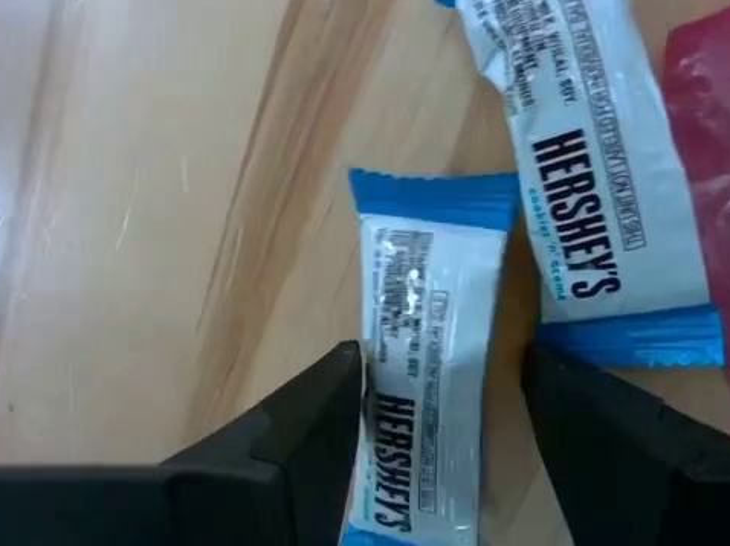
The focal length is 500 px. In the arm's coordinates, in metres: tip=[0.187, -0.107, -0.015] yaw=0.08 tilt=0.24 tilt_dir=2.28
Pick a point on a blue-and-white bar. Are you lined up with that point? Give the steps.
Blue-and-white bar: at (420, 302)
Going straight down, the gripper lands at: (447, 362)
Gap right in the picture ≈ -0.004 m
Gap up in the picture ≈ 0.017 m
Picture right, in the arm's axes = (cos(yaw), sin(yaw)) = (cos(0.08), sin(0.08)) = (0.997, 0.080)
Picture up, in the arm's axes = (-sin(yaw), cos(yaw)) = (-0.080, 0.997)
Move = gap right × picture right + gap up × picture up = -0.004 × (0.997, 0.080) + 0.017 × (-0.080, 0.997) = (-0.005, 0.017) m
Goal = tip + move = (0.187, -0.107) + (-0.005, 0.017) = (0.182, -0.090) m
Distance to move = √((-0.005)² + 0.017²) = 0.018 m
Lined up (within 0.02 m)? 0.018 < 0.02, so yes
